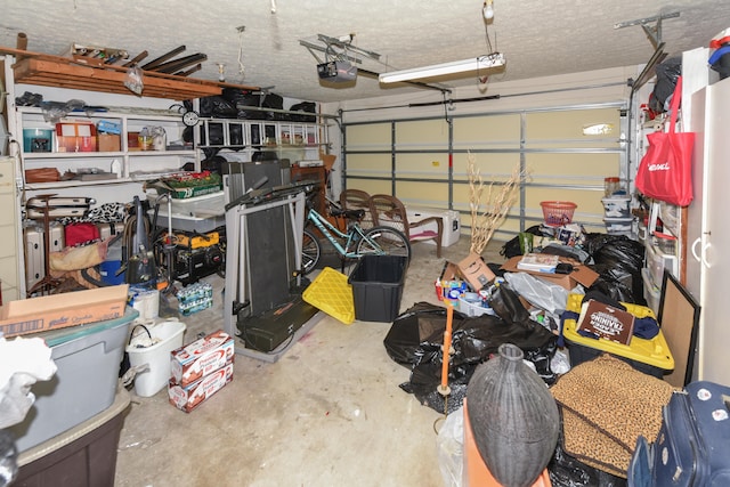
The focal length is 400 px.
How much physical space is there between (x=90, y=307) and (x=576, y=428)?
6.45ft

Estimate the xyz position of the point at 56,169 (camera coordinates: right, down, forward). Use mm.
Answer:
(-3325, -799, 4312)

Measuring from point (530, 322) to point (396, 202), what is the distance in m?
2.88

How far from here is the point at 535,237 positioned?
16.5 ft

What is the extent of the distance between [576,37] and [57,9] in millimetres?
4172

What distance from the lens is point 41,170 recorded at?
13.5 feet

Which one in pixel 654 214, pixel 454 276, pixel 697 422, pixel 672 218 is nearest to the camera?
pixel 697 422

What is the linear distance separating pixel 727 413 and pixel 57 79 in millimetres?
5332

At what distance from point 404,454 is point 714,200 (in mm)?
1867

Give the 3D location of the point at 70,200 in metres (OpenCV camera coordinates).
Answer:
(-3.09, -0.45, 4.19)

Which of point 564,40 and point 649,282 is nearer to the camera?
point 649,282

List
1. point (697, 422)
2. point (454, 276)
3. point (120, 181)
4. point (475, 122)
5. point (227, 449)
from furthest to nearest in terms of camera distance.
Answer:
point (475, 122)
point (120, 181)
point (454, 276)
point (227, 449)
point (697, 422)

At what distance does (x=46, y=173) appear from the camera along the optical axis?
4125 mm

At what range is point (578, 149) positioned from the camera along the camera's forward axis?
5727mm

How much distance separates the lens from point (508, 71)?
527 cm

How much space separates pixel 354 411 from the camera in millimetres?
2277

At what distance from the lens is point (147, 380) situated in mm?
2391

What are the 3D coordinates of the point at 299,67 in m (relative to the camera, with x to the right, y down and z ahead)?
(-0.77, -2.06, 4.70)

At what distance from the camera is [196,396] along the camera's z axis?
7.52 ft

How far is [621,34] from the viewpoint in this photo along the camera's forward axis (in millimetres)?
3648

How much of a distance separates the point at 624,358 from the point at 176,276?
350cm

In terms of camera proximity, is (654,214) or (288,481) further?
(654,214)
